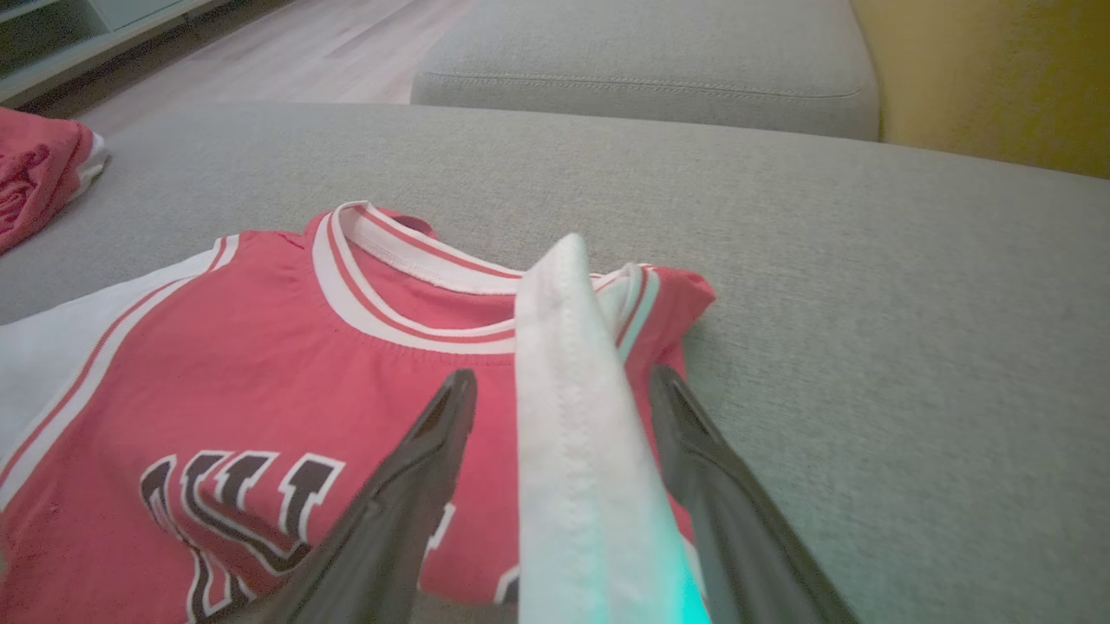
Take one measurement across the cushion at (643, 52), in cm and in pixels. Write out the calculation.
Actual span ≈ 50.2 cm
Edges: (444, 36), (871, 71)
Span in the image = √((871 - 444)² + (71 - 36)²) = 428 px
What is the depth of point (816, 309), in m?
0.182
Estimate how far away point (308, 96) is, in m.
1.312
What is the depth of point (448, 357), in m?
0.154
